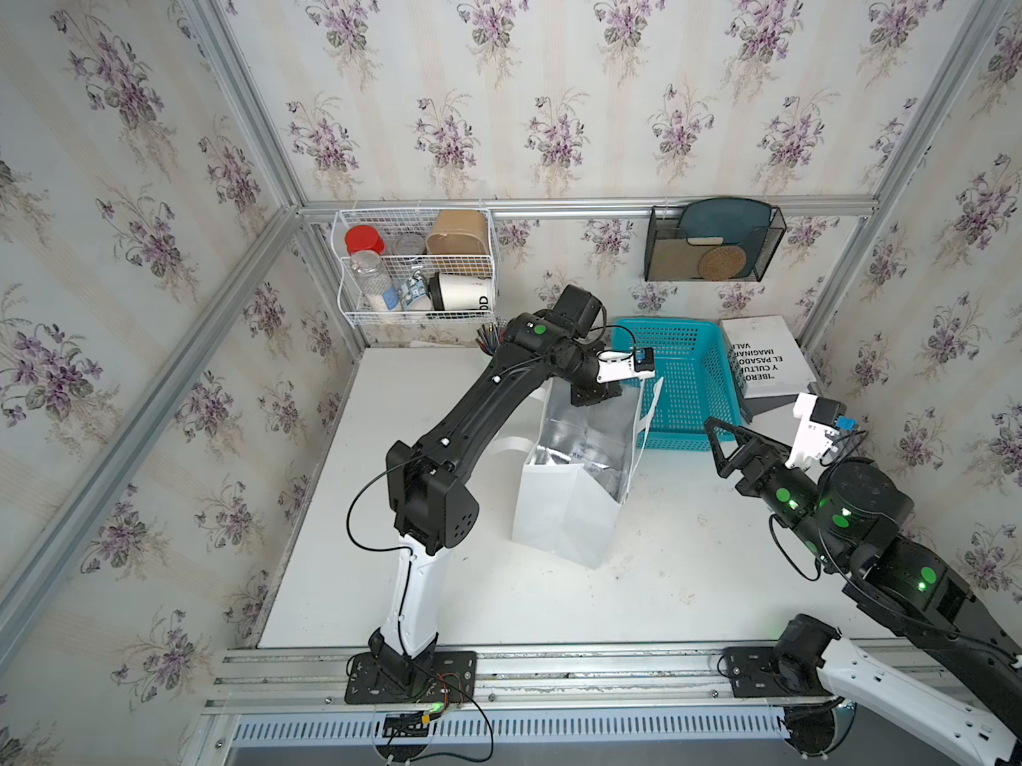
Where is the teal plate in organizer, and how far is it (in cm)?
(729, 222), 94.5 cm
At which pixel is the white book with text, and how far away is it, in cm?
(770, 360), 108.7 cm
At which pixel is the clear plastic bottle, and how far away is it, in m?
(372, 283), 0.933 m
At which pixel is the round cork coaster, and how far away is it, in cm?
(716, 263), 99.3 cm
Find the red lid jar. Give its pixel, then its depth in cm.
(359, 237), 94.0 cm
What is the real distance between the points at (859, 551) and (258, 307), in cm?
101.6
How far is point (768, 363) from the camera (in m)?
1.079
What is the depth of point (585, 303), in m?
0.672
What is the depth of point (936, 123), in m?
0.832
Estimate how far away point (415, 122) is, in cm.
86.3
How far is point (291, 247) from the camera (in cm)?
97.6
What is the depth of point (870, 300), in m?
1.035
